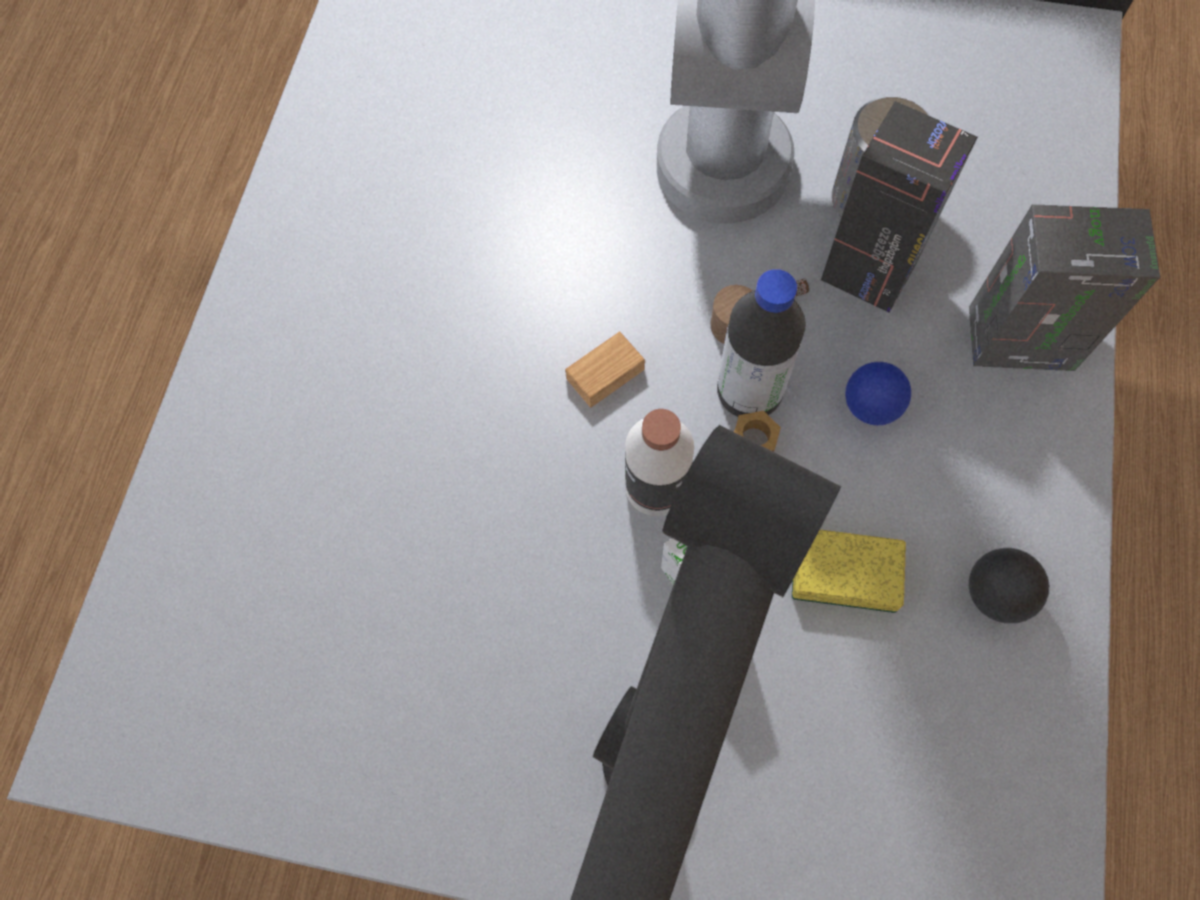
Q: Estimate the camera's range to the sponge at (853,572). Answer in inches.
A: 33.6 inches
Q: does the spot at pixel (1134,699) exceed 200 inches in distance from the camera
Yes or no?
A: no
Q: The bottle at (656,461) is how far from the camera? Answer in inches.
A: 31.7 inches
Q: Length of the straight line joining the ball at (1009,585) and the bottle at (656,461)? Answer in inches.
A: 11.6 inches
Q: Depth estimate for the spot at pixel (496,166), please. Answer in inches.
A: 41.1 inches
